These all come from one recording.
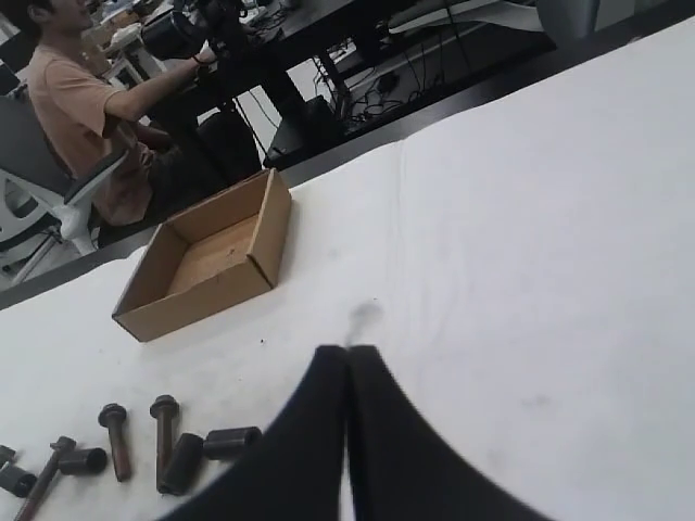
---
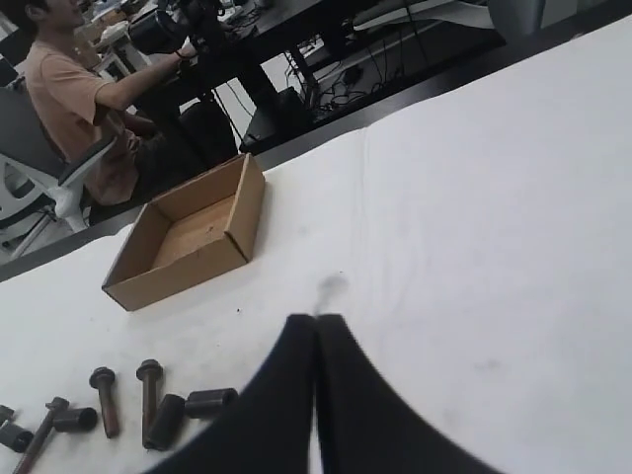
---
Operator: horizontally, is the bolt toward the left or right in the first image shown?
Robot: Left.
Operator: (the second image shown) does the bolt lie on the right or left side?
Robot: Left.
